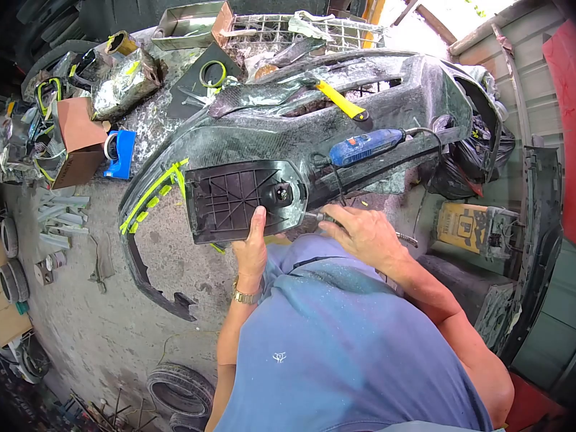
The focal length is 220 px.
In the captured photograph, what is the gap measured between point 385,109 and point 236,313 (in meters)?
0.53

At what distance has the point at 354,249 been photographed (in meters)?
0.32

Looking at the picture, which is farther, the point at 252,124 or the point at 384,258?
the point at 252,124

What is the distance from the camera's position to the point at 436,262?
130.5 centimetres

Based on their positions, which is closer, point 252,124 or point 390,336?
point 390,336

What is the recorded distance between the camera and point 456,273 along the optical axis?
1.05 metres

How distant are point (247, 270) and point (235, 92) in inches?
15.03

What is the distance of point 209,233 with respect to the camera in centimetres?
29.5

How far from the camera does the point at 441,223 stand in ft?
4.50

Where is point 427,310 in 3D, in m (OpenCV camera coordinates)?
(0.248, 0.168, 0.310)

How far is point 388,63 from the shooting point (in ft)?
1.50

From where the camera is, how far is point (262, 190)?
355 millimetres

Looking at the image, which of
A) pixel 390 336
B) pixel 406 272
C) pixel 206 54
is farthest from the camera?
pixel 206 54

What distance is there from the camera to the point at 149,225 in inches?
55.21

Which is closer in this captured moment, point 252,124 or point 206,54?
point 252,124

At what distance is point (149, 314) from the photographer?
1505mm

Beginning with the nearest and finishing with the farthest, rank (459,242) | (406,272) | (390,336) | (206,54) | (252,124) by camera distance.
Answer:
1. (390,336)
2. (406,272)
3. (252,124)
4. (206,54)
5. (459,242)

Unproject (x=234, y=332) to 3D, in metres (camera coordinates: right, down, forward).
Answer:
(-0.097, 0.209, 0.349)

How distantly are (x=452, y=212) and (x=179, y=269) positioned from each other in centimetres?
202.3

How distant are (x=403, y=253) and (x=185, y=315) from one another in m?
0.91

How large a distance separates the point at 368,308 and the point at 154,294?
661 mm

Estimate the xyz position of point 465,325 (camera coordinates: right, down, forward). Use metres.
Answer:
(0.305, 0.189, 0.252)

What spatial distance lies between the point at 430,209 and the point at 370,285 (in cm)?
155.9
